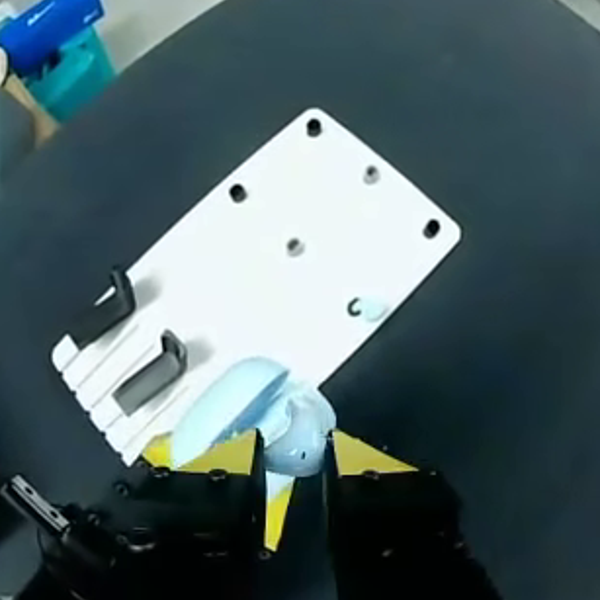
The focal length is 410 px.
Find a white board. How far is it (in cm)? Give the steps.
Pixel: (315, 227)
Endpoints: (176, 223), (325, 378)
Size in pixels = √((325 − 176)² + (378 − 223)²) = 215 px
Actual size ≈ 15.9 cm
Distance from the camera = focal length × actual size ÷ size in pixels = 410 × 15.9 ÷ 215 = 30.3 cm
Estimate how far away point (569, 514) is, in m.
0.237
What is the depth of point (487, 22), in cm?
34.7
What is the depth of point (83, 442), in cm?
27.8
